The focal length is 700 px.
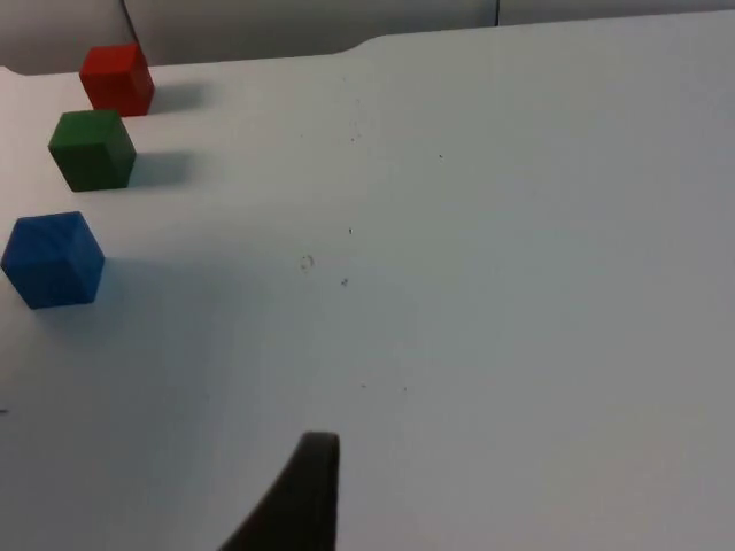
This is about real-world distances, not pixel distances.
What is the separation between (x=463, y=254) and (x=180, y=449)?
0.818 feet

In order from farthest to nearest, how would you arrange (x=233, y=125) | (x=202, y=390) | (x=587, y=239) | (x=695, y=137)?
(x=233, y=125), (x=695, y=137), (x=587, y=239), (x=202, y=390)

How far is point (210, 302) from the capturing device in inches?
20.86

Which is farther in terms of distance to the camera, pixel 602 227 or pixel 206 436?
pixel 602 227

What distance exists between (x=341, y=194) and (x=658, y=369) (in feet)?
0.94

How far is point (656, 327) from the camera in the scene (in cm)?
47.8

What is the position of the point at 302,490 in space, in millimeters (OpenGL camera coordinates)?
(-9, -26, -95)

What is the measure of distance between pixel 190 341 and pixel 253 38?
1.485ft

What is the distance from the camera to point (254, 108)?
2.276ft

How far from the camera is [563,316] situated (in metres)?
0.49

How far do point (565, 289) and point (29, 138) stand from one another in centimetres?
53.1

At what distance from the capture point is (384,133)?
2.125ft

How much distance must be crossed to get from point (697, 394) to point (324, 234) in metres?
0.29

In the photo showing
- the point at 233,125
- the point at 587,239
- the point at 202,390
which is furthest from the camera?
the point at 233,125

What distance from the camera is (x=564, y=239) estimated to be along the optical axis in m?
0.54

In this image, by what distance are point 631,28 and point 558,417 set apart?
0.48 m

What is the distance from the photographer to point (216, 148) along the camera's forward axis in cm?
65.6

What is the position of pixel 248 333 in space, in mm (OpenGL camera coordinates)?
(-85, -27, -507)

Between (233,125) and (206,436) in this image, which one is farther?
(233,125)

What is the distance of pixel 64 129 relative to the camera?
0.61 m

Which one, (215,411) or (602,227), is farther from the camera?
(602,227)

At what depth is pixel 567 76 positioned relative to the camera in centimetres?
68.0

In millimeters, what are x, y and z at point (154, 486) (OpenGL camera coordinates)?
(-131, -118, -436)
